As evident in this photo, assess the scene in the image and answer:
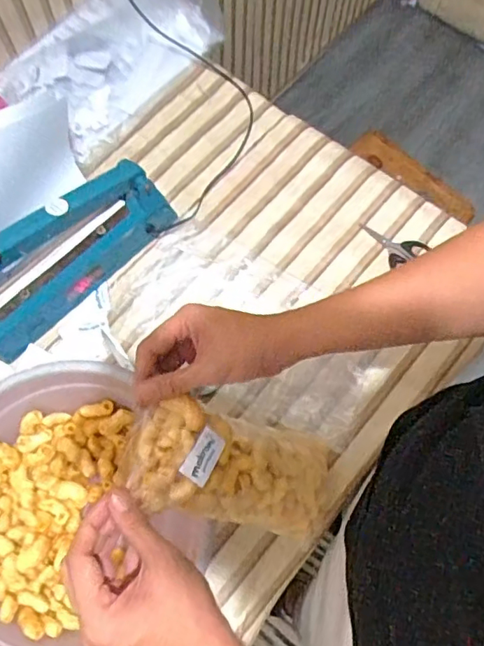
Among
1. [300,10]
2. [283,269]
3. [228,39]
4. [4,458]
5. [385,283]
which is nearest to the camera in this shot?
[385,283]

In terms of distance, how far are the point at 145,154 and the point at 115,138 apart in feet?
0.162

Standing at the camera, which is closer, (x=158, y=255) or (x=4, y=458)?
(x=4, y=458)

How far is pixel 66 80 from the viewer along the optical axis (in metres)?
0.800

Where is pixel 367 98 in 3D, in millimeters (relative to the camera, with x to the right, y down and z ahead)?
(425, -761, 1785)

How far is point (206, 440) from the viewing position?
17.99 inches

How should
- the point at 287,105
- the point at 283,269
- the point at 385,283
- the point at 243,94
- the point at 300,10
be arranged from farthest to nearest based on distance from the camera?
the point at 287,105, the point at 300,10, the point at 243,94, the point at 283,269, the point at 385,283

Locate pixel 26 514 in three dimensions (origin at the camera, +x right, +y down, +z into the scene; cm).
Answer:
(-25.1, 22.3, 61.8)

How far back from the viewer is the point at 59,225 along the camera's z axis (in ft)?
1.982

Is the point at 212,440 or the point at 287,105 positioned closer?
the point at 212,440

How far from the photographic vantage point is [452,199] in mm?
1175

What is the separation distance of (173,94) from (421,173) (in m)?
0.609

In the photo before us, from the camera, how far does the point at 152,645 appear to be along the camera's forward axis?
37.2 cm

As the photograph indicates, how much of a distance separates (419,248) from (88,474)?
524 mm

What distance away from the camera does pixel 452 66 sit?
6.027 feet

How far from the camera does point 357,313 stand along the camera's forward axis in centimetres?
45.2

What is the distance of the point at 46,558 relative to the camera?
1.962 feet

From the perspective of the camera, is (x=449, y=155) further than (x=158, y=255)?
Yes

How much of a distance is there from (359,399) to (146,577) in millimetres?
376

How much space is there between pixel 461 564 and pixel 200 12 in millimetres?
814

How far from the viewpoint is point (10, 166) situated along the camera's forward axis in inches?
27.02

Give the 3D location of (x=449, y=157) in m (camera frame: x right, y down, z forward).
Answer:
(0.713, -0.571, 1.826)

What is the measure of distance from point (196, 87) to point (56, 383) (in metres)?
0.515
